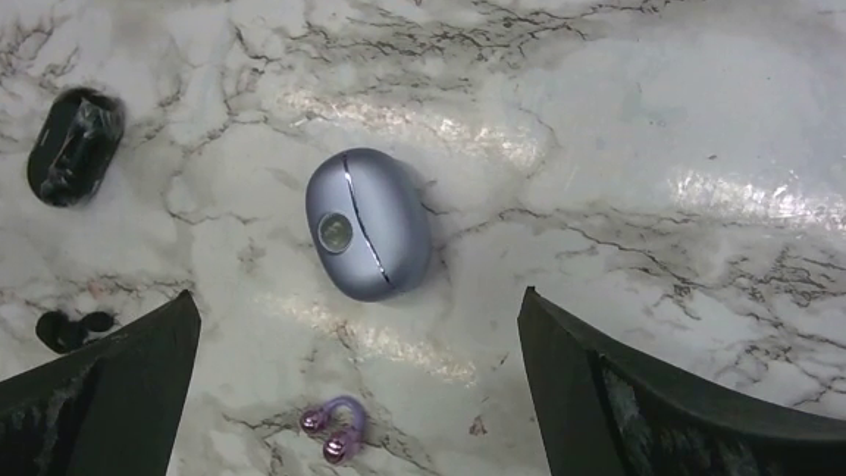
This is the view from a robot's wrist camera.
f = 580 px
How far forward must the end effector still travel before its fingertips draw even with the seated earbud near (344, 444) (cm)?
Looks like 0.9 cm.

Quick check: fingertips to the marble near (599, 63), along the approach axis, how far (cm)?
About 11.0 cm.

Please say if the marble near (599, 63) is on the left or right of the tool.
My answer: right.

